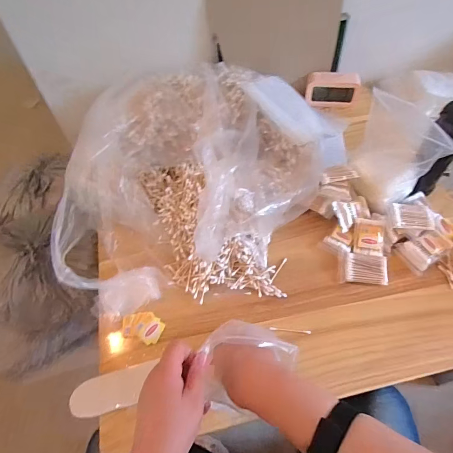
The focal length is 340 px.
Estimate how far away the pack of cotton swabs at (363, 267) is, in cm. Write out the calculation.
Opposite edges: (338, 267), (388, 271)
Actual size ≈ 9.5 cm
Size in the image = √((388 - 338)² + (271 - 267)²) = 50 px
Distance = focal length × actual size / size in the image = 340 × 9.5 / 50 = 64.6 cm
